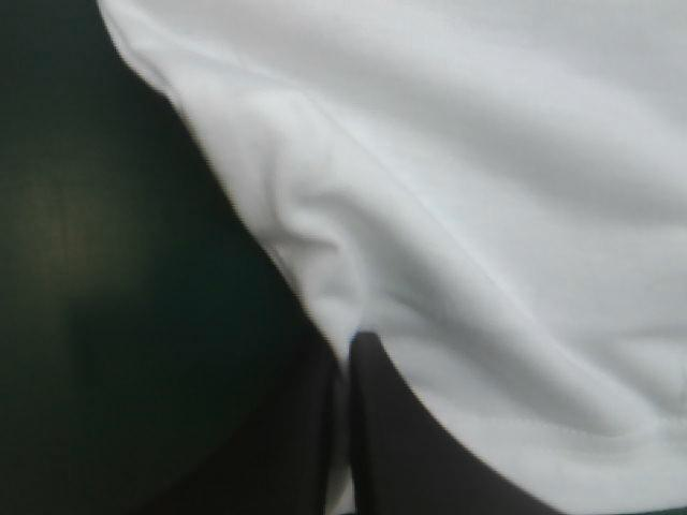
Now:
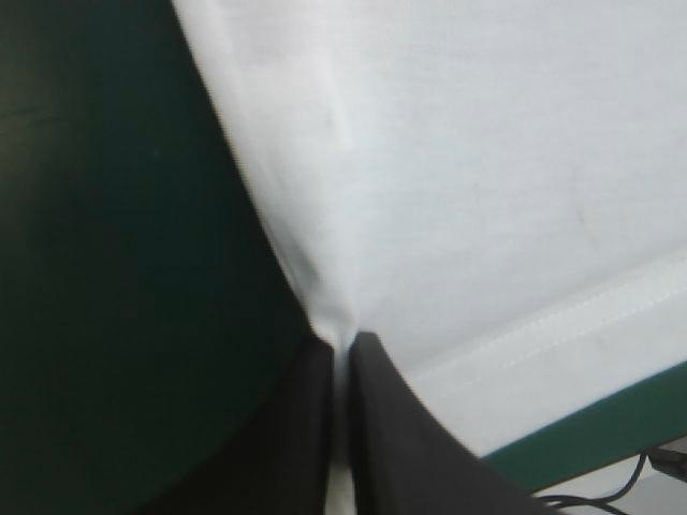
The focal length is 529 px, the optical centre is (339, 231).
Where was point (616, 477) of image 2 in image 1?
out of view
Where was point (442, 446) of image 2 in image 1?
on the gripper
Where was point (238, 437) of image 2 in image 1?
on the gripper
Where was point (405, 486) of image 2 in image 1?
on the gripper
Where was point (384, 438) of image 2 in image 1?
on the gripper
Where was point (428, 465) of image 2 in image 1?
on the gripper
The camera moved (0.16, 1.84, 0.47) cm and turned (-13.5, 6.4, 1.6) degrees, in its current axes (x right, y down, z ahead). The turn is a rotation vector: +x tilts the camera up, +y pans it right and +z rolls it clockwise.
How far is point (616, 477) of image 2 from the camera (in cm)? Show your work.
Match in image 1: out of view, so can't triangulate
Depth by eye ~ 34.8 cm
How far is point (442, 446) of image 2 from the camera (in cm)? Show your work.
Match in image 1: it moves with the camera, so can't triangulate
Depth by eye ~ 7.4 cm
